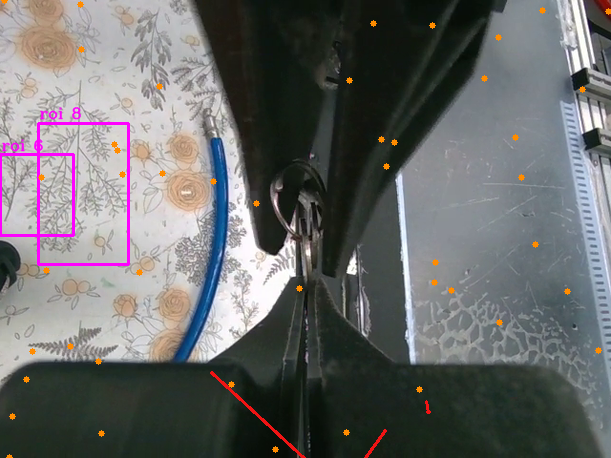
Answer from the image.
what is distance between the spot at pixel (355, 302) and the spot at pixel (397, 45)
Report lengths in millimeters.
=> 370 millimetres
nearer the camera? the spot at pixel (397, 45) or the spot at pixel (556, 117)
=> The spot at pixel (397, 45)
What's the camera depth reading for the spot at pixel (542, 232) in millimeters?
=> 574 millimetres
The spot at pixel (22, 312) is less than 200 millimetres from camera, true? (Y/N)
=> N
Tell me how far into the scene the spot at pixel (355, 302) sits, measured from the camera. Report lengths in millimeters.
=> 428 millimetres
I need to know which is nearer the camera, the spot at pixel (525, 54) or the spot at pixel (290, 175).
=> The spot at pixel (290, 175)
